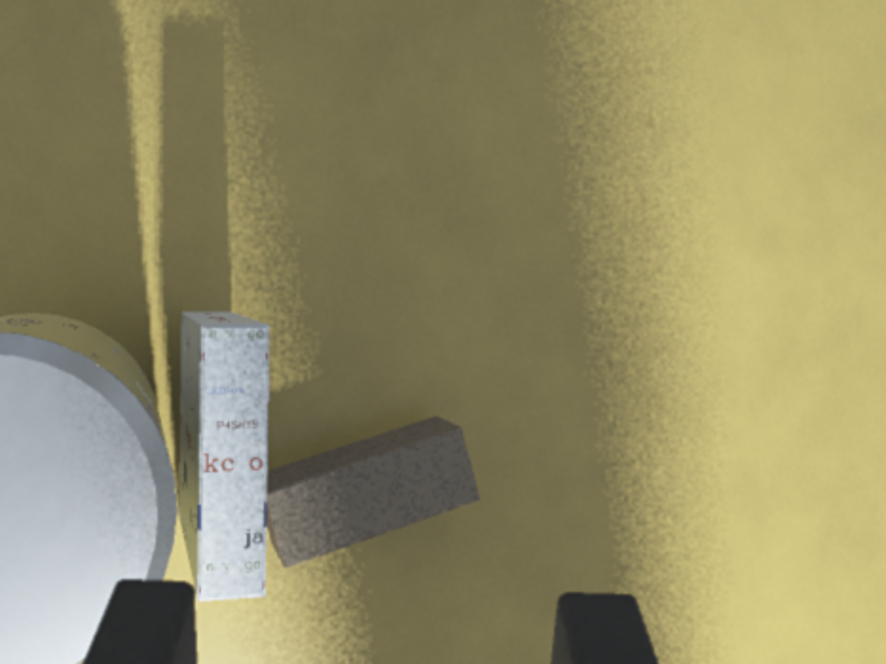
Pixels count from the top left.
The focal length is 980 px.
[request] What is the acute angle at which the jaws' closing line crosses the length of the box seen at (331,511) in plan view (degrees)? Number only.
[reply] 17
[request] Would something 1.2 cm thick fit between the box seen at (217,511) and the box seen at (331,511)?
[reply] no
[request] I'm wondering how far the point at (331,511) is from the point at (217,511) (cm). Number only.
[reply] 7.0
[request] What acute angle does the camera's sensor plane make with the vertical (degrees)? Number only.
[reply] 72
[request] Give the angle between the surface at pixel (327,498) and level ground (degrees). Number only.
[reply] 0
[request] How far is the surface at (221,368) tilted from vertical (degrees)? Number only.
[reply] 90
